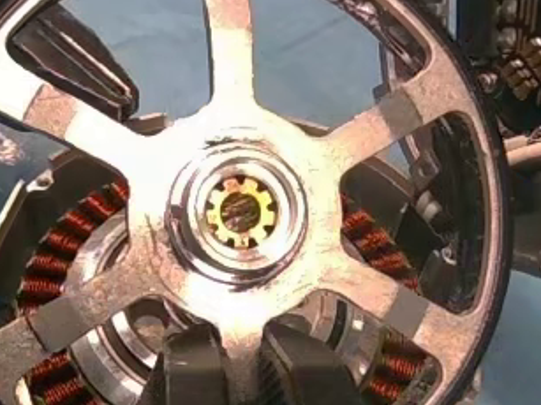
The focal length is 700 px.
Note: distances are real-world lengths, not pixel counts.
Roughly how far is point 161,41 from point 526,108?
0.151m

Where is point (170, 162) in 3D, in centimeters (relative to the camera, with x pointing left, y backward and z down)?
(1.3, -9.3, -0.5)

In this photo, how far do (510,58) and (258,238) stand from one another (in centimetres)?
7.2

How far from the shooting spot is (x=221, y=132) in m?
0.095

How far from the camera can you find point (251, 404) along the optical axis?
0.289 ft

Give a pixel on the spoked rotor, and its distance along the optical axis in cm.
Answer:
(208,208), 9.4 cm

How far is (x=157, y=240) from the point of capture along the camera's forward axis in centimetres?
9.2

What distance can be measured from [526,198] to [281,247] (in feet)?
0.192

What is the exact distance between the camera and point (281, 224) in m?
0.097

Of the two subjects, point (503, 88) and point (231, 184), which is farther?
point (503, 88)

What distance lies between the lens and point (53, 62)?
0.479 feet

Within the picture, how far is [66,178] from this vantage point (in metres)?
0.134

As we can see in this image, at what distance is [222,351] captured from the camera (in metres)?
0.088

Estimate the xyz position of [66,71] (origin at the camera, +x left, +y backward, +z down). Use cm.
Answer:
(4.3, -14.6, -2.8)

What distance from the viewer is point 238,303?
0.094 meters

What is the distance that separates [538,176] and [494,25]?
0.032 metres

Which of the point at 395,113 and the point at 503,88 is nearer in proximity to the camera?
the point at 395,113
